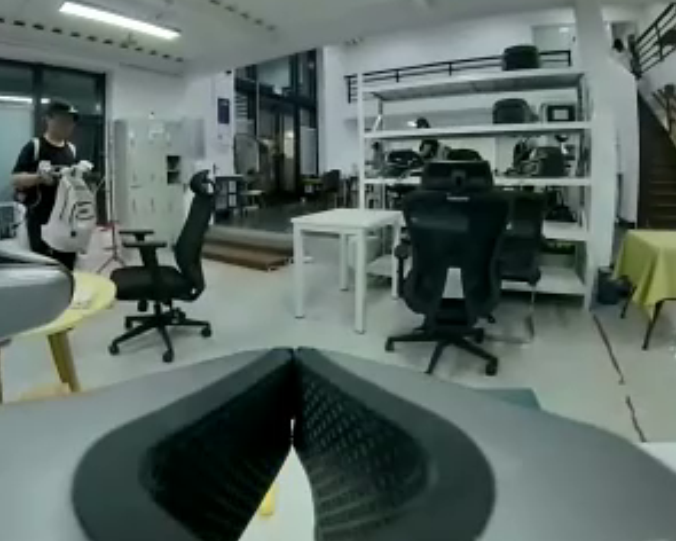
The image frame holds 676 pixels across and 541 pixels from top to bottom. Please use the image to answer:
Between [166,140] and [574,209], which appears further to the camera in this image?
[166,140]

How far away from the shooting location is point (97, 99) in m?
3.727

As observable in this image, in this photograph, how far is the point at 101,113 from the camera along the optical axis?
3.840 metres

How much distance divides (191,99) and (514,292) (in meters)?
5.161

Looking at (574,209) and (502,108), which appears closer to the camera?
(502,108)

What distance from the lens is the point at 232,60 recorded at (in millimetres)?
4072

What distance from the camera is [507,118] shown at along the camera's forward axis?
2.562 meters

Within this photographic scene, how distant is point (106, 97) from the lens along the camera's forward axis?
3.714 meters

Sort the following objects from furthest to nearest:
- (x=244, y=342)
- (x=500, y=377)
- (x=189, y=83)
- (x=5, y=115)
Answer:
1. (x=189, y=83)
2. (x=5, y=115)
3. (x=244, y=342)
4. (x=500, y=377)

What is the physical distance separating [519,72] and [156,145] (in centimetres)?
435.5

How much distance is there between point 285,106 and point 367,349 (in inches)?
195.24

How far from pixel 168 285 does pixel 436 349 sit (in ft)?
5.403

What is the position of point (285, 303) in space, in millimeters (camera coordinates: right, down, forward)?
(-446, 291, 2987)

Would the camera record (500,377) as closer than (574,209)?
Yes

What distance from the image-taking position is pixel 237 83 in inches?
200.71

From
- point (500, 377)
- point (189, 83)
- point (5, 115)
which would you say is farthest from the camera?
point (189, 83)

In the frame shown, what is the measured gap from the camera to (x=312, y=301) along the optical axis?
3.045 meters

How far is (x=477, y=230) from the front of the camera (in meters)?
1.604

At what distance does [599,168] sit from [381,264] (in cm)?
217.0

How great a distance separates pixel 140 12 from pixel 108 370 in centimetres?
356.3

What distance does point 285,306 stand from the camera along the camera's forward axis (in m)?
2.932

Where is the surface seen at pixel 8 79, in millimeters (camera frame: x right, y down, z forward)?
(-4084, -2143, 2701)

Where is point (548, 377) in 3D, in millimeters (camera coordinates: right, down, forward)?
(1184, 638, 1868)
